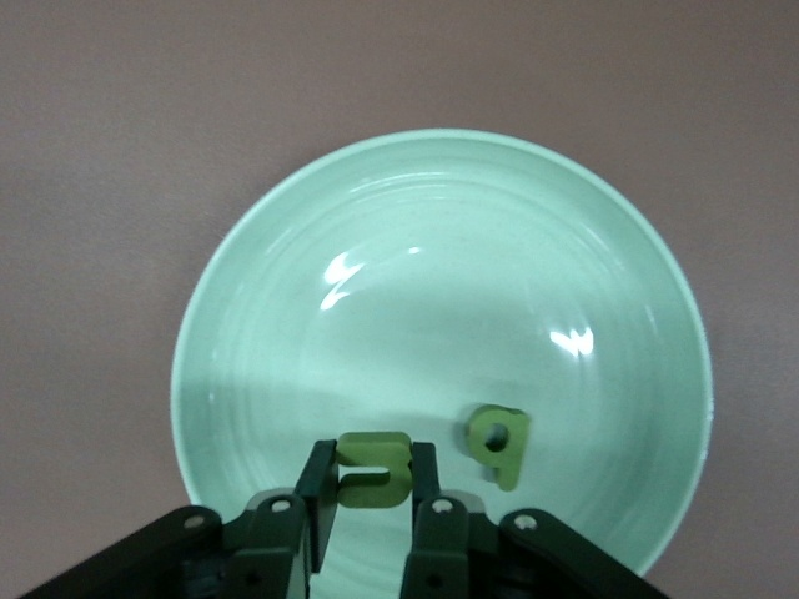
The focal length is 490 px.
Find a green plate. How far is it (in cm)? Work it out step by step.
Pixel: (431, 275)
Opposite edges: (190, 304), (709, 371)
Apparent size = sqrt((709 - 190)**2 + (371 - 304)**2) = 523 px
True size ~ 19.2 cm
Depth = focal length * true size / apparent size = 490 * 19.2 / 523 = 18.0 cm
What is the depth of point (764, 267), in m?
0.206
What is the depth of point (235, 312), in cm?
18.3
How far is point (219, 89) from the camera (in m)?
0.196
